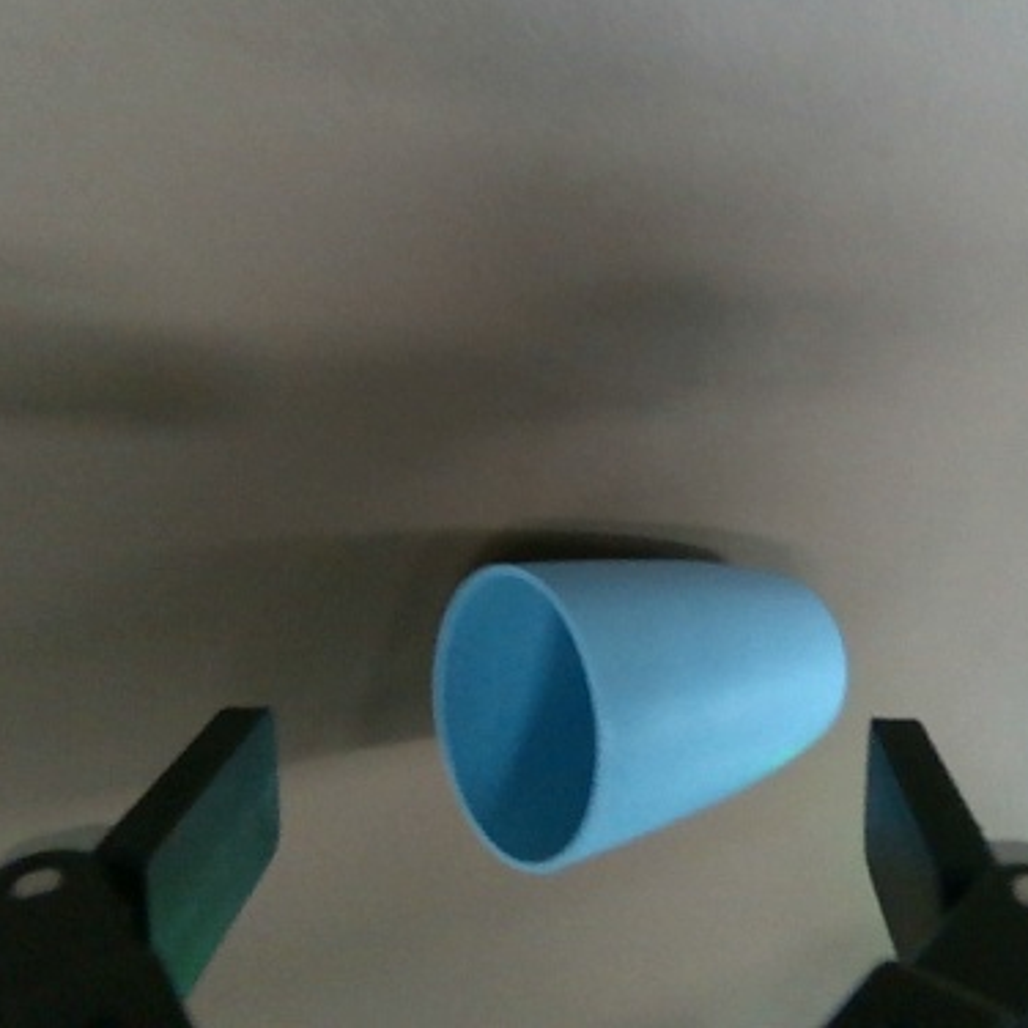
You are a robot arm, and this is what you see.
distance camera to the cup at pixel 615,697 = 0.251 m.
gripper opening for the cup at pixel 615,697 = 0.070 m.
the cup at pixel 615,697 estimated length = 0.119 m.
